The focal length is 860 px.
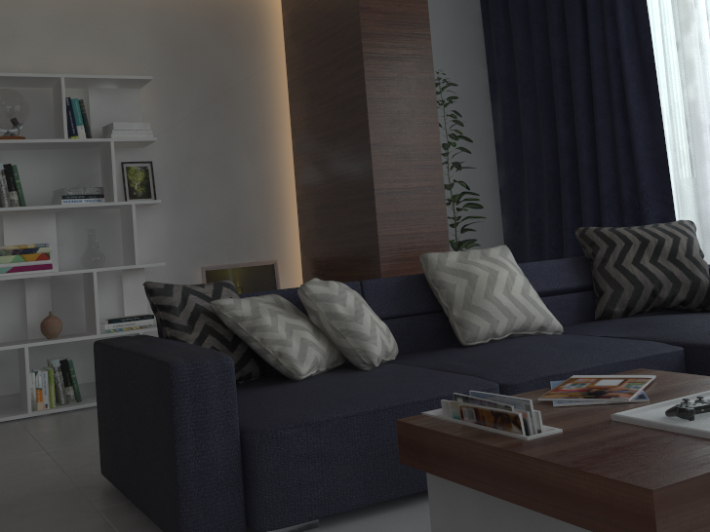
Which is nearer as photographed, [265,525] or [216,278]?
[265,525]

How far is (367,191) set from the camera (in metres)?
4.70

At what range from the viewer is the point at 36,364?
16.3 feet

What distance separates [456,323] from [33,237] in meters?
2.69

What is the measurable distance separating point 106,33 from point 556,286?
3.08 m

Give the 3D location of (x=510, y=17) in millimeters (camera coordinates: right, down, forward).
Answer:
(1104, -1767, 5942)

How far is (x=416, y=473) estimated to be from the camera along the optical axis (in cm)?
253

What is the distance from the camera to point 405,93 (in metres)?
4.73

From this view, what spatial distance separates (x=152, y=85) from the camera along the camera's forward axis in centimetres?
526

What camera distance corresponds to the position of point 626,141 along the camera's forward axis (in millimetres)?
5162

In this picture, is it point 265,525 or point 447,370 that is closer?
point 265,525

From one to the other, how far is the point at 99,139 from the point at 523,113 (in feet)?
9.31

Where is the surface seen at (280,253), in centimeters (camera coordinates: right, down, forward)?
(-48, -8, 563)

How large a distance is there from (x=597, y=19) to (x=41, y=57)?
11.0ft

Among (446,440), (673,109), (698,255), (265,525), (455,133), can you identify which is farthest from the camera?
(455,133)

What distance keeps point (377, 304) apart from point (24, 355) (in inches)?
84.5

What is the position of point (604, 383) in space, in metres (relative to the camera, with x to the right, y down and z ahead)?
(0.63, 0.30, 2.19)

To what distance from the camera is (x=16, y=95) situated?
4646 millimetres

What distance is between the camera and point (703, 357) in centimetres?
304

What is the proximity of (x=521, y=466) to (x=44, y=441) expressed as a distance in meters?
2.93

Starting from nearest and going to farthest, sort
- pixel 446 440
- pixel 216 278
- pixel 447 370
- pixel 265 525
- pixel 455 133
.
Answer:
pixel 446 440, pixel 265 525, pixel 447 370, pixel 216 278, pixel 455 133

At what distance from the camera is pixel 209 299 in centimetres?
305
